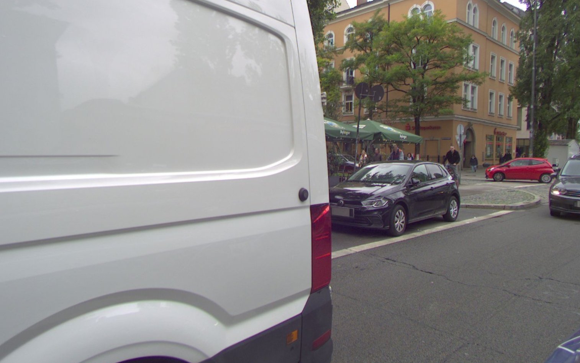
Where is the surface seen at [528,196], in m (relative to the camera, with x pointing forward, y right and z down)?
(13.98, 8.31, 0.47)

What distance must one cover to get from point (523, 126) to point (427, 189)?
56205 mm

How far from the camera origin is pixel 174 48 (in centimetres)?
117

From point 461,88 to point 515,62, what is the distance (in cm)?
1483

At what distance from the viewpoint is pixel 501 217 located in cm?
989

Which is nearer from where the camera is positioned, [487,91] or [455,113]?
[455,113]

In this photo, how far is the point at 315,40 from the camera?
1.76 meters

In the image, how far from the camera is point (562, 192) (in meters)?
10.2

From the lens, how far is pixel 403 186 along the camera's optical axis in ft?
25.5

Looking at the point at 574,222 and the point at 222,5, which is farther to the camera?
the point at 574,222

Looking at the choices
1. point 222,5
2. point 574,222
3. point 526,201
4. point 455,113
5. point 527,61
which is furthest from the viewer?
point 455,113

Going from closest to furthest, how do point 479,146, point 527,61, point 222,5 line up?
point 222,5, point 527,61, point 479,146

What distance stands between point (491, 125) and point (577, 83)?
1109cm

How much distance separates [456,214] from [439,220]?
0.49 m

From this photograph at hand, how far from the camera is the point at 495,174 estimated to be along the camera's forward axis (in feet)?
78.4

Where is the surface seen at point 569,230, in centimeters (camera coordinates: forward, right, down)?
(824, 568, 95)

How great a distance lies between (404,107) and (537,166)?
1130 centimetres

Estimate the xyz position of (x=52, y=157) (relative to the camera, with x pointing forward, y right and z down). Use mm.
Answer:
(959, -625, -61)

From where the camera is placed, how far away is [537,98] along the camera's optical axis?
1212 inches

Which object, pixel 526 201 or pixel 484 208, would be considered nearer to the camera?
pixel 484 208

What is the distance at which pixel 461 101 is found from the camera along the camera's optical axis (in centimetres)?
3285

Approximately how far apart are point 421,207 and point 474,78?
89.8 ft

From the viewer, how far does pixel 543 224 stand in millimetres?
9100
